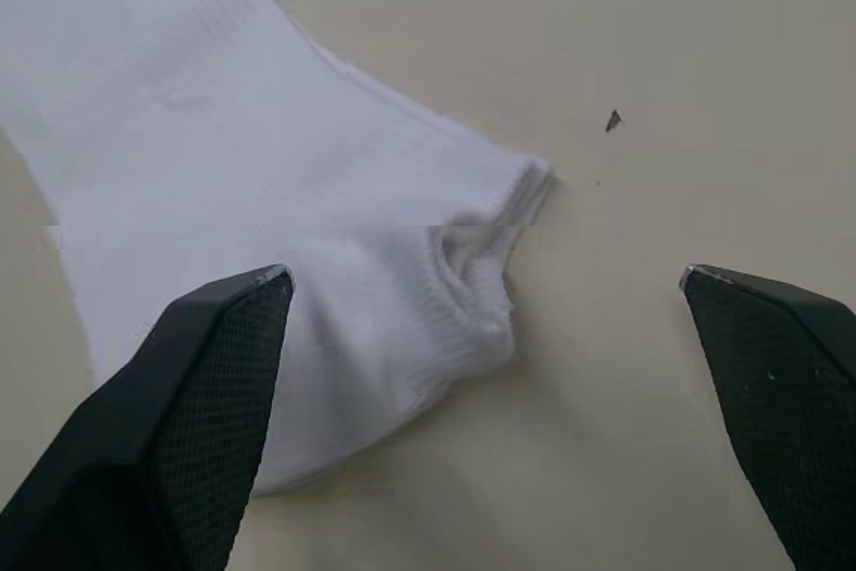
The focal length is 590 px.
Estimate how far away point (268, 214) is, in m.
0.134
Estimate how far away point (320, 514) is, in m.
0.107
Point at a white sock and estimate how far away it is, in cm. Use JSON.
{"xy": [200, 147], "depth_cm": 15.1}
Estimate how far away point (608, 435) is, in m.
0.112
